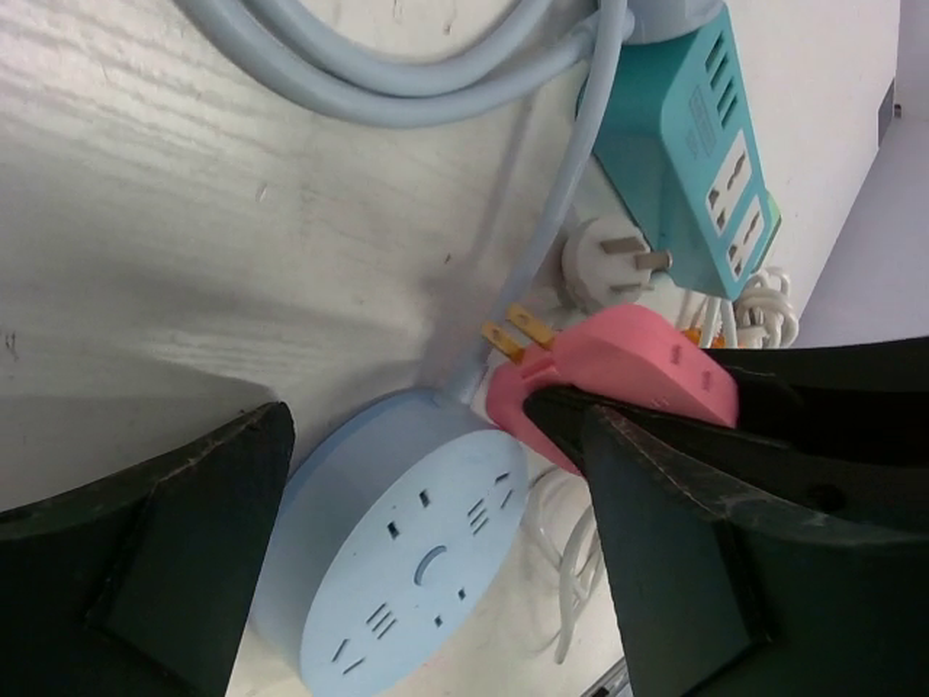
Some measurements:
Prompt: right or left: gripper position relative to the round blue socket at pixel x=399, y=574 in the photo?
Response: Right.

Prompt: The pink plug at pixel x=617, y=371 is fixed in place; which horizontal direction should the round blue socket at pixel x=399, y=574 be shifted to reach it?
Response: Right.

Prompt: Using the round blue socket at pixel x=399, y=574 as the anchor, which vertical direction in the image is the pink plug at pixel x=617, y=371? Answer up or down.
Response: Up.

